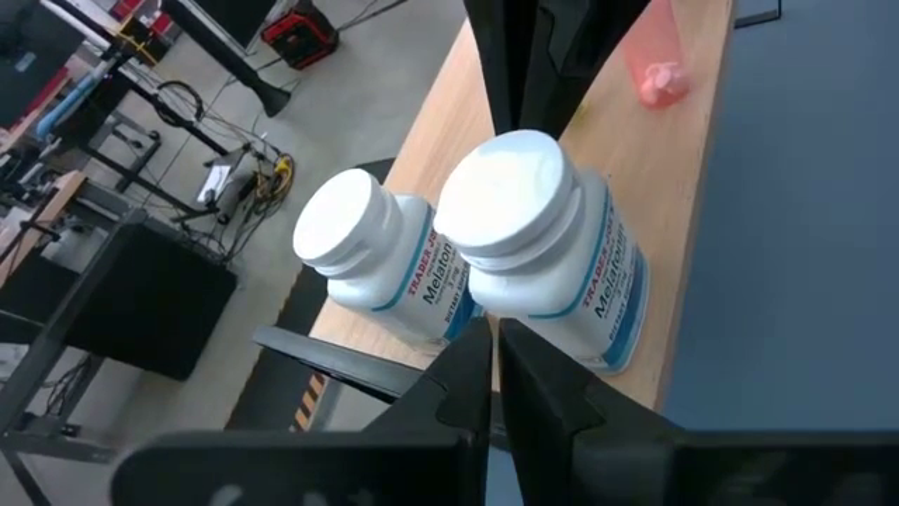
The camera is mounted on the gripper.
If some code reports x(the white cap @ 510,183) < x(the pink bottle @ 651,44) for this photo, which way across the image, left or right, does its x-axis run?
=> right
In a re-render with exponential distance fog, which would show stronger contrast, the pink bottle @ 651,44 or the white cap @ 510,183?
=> the white cap
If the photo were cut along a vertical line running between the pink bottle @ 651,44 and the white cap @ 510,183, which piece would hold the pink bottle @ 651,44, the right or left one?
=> right
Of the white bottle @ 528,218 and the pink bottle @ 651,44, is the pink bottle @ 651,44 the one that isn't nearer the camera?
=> yes
